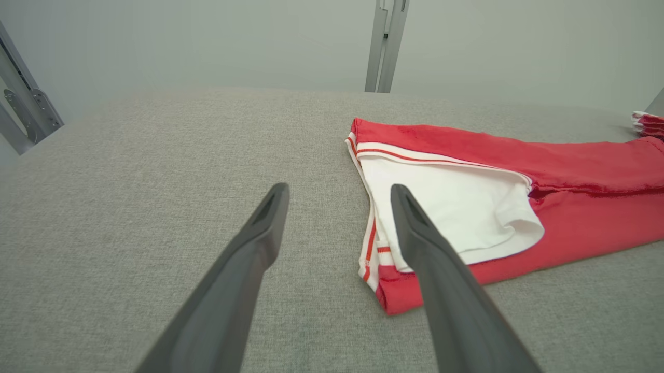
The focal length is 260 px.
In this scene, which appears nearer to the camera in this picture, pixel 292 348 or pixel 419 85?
pixel 292 348

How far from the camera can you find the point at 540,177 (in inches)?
9.44

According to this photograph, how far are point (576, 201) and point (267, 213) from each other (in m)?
0.297

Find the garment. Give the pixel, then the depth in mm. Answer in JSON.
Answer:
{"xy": [571, 206], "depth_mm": 230}

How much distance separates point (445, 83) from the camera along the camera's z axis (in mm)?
765

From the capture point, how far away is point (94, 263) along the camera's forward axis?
18.1 cm

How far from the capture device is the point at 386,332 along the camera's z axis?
164mm

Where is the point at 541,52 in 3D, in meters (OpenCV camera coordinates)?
(0.613, -0.367, 0.713)

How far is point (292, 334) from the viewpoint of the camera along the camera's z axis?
16.0 centimetres

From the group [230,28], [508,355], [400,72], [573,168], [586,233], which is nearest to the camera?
[508,355]

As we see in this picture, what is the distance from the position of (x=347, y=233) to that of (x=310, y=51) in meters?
0.635

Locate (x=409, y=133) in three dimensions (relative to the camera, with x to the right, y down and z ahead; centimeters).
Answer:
(8.5, -4.8, 27.7)

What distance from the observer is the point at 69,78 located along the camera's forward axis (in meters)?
0.718

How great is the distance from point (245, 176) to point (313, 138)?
3.90 inches

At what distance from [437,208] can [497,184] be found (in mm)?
66

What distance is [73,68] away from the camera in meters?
0.699

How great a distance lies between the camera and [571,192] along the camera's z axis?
0.237m

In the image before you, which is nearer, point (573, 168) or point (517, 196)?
point (517, 196)
